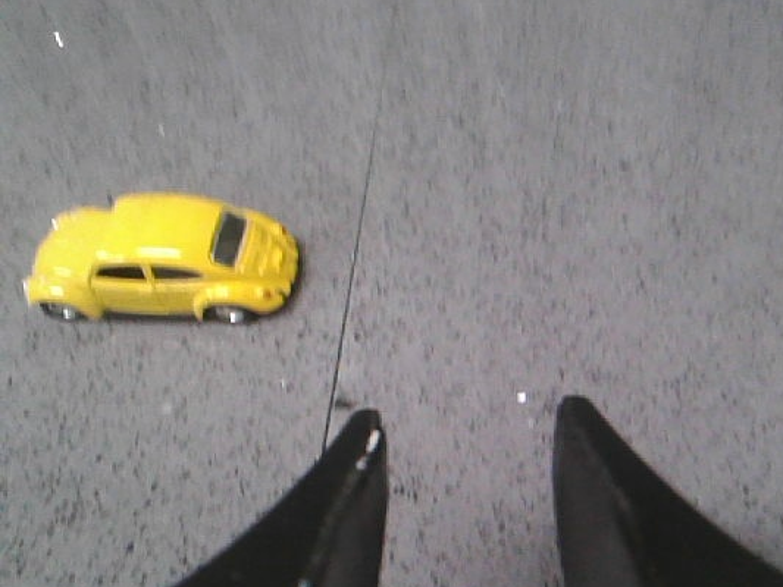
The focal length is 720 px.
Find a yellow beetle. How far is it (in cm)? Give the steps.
Position in the image: (168, 254)
Endpoints: (37, 255), (297, 260)
Apparent size = √((297 − 37)² + (260 − 255)²) = 260 px
Physical size ≈ 10.2 cm
Depth = focal length × physical size / apparent size = 720 × 10.2 / 260 = 28.2 cm
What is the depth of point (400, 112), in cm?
37.3
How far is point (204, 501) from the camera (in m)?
0.256
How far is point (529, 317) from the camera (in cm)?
29.7
